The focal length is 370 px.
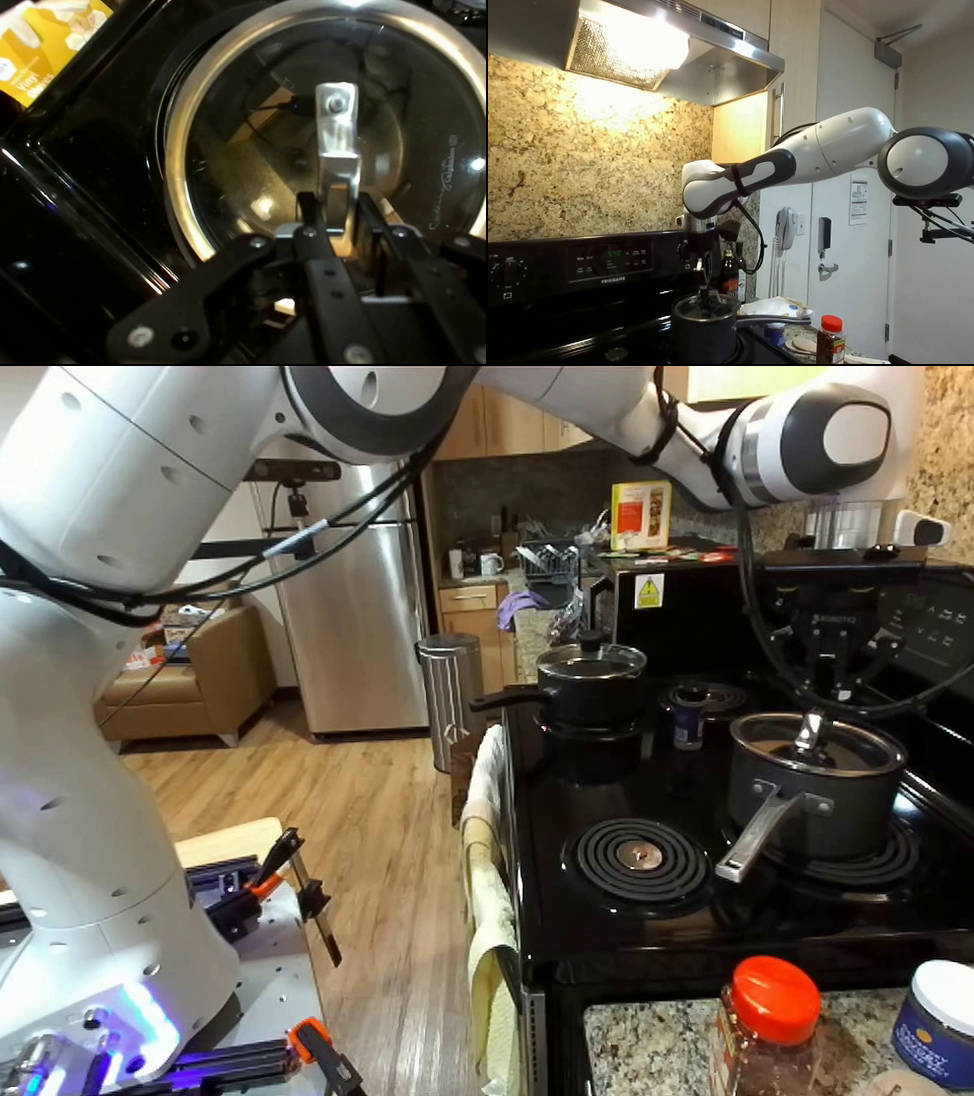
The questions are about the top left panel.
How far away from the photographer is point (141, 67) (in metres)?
0.32

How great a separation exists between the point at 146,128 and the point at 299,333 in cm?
27.9

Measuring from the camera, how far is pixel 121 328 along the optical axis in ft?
0.29

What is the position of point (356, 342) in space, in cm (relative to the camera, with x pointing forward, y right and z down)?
(7.1, 2.2, 3.1)

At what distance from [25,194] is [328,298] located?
0.33 m

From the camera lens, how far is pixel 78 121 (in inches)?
13.30

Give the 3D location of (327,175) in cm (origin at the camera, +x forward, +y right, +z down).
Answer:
(15.2, 3.5, -0.3)

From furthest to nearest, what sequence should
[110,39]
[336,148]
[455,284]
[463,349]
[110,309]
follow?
[110,309] → [110,39] → [336,148] → [455,284] → [463,349]

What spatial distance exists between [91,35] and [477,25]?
0.32 m

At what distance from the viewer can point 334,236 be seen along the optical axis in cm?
15.6

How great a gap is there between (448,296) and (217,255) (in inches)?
2.54

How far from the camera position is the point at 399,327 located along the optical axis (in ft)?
0.28

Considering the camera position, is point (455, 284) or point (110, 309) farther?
point (110, 309)

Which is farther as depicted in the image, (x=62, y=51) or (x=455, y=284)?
(x=62, y=51)

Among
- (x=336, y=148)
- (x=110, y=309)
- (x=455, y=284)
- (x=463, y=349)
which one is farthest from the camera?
(x=110, y=309)

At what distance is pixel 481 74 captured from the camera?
0.17 metres

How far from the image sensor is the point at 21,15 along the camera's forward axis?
0.32m

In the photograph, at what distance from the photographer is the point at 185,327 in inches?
3.42

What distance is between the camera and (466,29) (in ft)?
0.91

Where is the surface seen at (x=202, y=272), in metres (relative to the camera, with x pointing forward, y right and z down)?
(0.107, -0.011, 0.026)

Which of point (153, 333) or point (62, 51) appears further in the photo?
point (62, 51)

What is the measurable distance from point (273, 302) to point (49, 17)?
0.31 metres

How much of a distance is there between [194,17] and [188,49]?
0.03 meters
